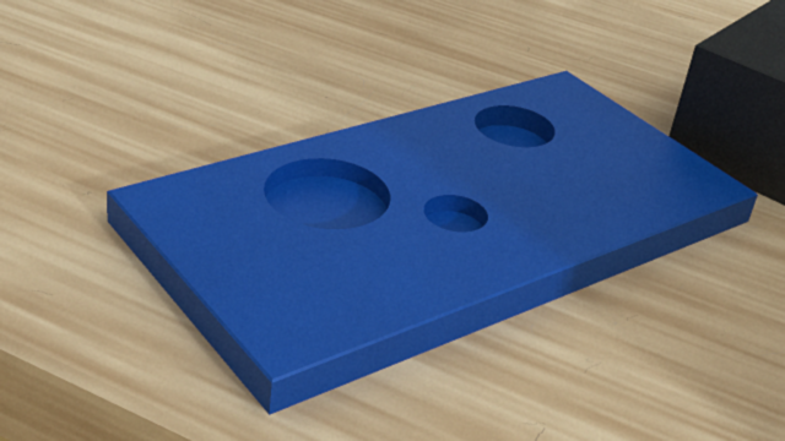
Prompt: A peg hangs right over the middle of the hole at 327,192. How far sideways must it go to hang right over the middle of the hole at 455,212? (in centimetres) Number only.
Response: 3.1

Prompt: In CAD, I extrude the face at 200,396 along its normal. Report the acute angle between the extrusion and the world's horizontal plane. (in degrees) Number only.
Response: 90

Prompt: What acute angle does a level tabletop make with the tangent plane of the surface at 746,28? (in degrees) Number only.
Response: 0

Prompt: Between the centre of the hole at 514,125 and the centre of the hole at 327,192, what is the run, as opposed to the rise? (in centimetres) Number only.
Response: 6.4

